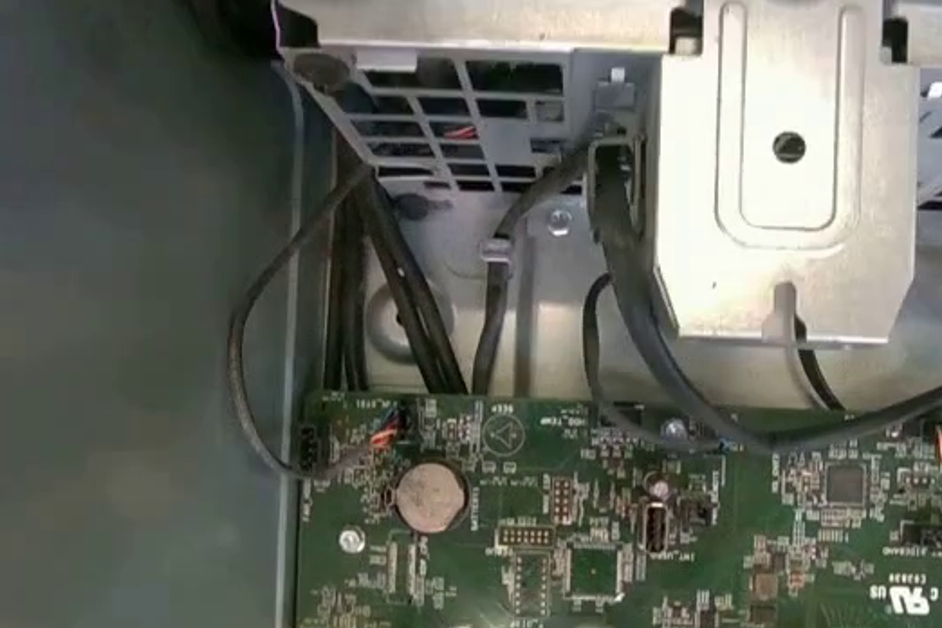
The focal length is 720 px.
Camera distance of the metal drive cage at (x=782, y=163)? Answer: 13.2 cm
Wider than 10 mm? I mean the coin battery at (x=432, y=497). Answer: yep
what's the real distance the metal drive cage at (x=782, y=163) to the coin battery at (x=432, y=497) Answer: 12.9 cm
